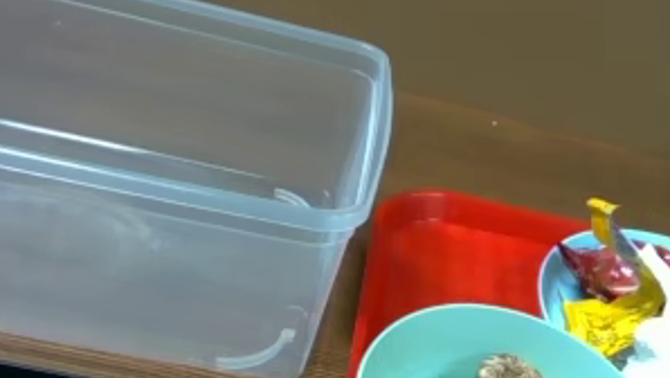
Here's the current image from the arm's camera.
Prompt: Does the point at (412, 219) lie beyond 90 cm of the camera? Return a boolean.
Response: false

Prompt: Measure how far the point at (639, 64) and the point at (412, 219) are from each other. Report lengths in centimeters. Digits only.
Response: 27.2

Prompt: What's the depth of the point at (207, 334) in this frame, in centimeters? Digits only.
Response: 30.6

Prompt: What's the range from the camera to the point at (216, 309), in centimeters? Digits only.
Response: 29.3

